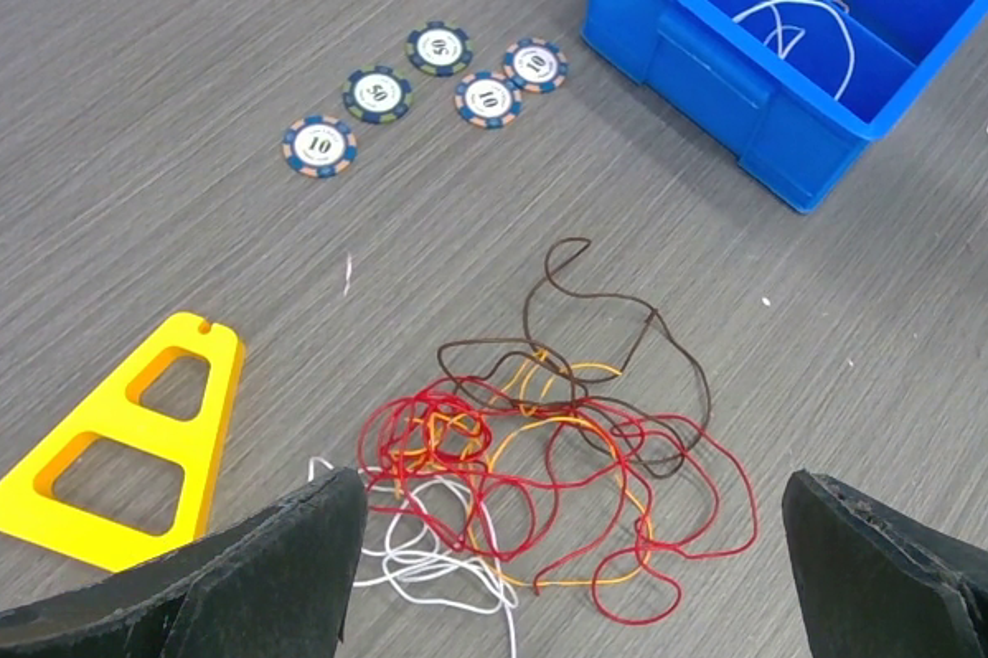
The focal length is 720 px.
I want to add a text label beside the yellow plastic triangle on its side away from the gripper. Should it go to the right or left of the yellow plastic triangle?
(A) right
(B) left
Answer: B
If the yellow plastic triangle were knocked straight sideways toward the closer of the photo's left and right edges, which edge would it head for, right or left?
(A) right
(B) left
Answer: B
